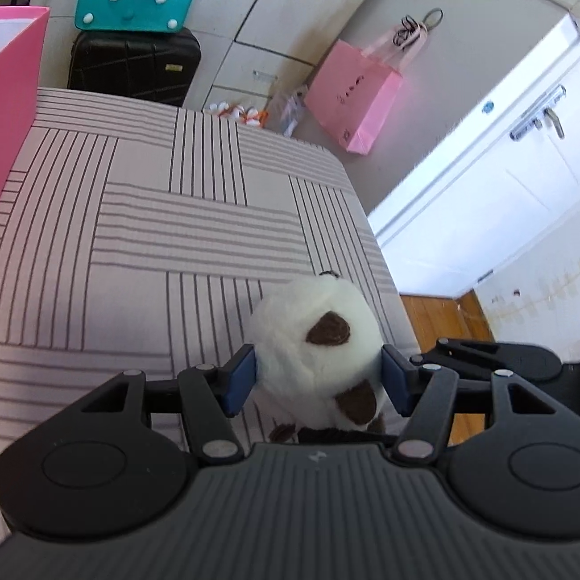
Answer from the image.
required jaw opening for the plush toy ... 55mm
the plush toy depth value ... 135mm
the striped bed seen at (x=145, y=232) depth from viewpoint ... 215mm
